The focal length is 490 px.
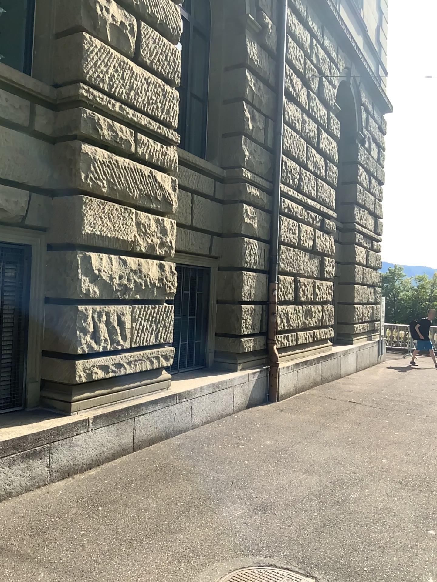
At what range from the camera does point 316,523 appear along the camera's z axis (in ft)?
12.0

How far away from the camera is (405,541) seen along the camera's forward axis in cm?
348

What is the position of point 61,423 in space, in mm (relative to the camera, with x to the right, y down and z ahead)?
(-1332, 1180, 4148)

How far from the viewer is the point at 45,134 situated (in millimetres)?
4586

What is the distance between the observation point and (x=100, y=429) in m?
4.55

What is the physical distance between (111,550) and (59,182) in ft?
10.5

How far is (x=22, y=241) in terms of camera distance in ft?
14.3

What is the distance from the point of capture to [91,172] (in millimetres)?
4586

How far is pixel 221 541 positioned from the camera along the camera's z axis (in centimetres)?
330

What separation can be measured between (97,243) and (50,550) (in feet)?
8.65

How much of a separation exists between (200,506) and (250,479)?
779mm

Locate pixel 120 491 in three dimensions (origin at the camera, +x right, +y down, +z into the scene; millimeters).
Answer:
(-785, 1673, 3938)

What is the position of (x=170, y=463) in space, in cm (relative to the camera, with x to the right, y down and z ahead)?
(-45, 171, 463)

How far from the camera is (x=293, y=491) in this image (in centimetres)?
424

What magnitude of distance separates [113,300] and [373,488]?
3018 millimetres

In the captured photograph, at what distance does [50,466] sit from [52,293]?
155 centimetres

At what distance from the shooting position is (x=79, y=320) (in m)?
4.55
